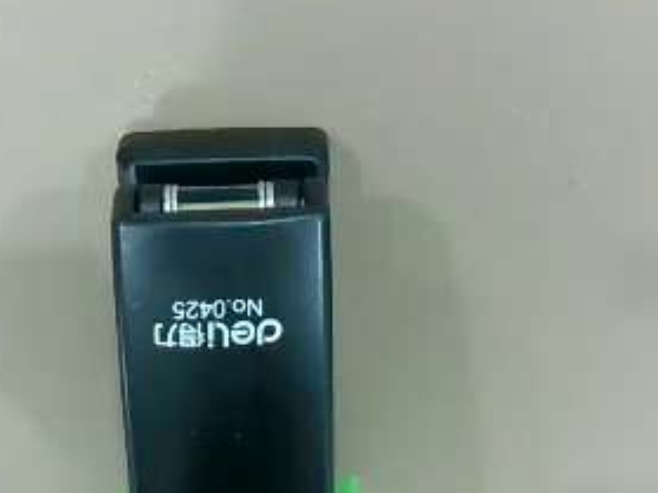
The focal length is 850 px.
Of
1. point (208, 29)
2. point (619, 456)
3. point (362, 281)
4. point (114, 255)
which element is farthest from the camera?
point (619, 456)

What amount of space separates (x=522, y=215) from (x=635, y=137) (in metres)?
0.024

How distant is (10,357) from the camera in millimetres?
149

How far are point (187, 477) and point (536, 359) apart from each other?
0.080 m

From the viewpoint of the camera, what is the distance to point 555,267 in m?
0.148

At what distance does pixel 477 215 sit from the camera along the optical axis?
0.467 ft

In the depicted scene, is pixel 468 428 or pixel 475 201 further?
pixel 468 428

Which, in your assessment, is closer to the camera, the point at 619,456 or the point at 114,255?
the point at 114,255

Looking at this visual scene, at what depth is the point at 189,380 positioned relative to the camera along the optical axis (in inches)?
3.87

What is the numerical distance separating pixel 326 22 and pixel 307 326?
0.168 feet

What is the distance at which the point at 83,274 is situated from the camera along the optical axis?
0.142 m

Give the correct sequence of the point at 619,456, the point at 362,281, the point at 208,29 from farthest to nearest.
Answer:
the point at 619,456 > the point at 362,281 > the point at 208,29

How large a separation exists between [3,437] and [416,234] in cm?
8.9

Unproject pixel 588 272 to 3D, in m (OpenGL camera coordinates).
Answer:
(0.047, -0.004, -0.149)

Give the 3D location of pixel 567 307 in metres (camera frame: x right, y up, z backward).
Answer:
(0.043, -0.011, -0.152)

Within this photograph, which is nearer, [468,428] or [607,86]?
[607,86]

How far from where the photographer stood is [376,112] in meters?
0.133

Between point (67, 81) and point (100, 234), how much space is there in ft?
0.088

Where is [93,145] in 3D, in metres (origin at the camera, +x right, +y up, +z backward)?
(-0.037, 0.016, -0.132)

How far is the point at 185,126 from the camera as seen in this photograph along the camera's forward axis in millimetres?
132

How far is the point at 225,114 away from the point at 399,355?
54 mm

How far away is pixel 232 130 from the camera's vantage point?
125 mm

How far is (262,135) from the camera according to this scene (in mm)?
117
